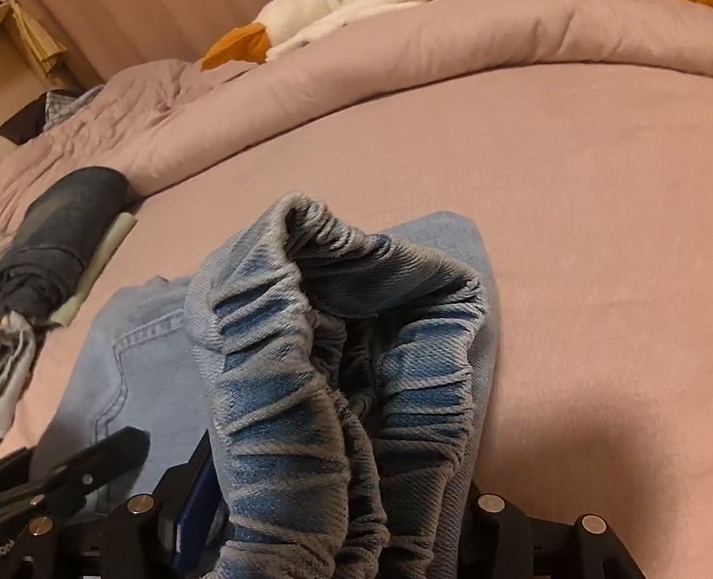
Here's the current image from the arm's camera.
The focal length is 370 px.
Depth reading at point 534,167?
18.8 cm
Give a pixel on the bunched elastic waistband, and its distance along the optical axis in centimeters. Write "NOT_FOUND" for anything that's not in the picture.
342,378, 10.1 cm
